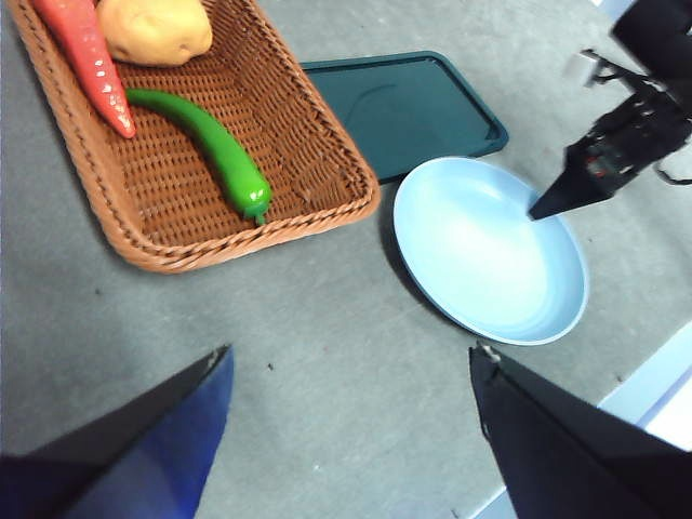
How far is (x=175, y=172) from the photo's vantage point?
37.6 centimetres

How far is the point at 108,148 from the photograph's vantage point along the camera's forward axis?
1.157 ft

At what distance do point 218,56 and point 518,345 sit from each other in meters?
0.378

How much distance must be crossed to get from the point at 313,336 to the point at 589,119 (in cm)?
55.0

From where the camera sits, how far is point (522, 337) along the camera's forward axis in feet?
1.359

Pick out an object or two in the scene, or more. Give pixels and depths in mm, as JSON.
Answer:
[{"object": "potato", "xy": [155, 28], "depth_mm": 386}, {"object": "pepper", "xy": [211, 146], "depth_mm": 371}, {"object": "carrot", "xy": [88, 60], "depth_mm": 354}, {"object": "basket", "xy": [325, 211], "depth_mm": 344}]

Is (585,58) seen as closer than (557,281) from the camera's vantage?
Yes

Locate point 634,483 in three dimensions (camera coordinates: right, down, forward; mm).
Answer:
(39, 31, 69)

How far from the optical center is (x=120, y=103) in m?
0.365

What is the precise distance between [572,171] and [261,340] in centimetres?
32.2

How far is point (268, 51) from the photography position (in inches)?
16.97

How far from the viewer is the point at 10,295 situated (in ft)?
0.981

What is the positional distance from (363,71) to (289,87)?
15.5 centimetres

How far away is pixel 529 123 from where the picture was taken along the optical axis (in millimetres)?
626

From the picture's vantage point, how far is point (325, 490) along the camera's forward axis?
0.306 m

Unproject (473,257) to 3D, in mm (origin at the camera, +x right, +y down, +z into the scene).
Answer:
(111, -2, 458)

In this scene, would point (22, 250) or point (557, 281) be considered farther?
point (557, 281)

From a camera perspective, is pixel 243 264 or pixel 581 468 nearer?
pixel 581 468
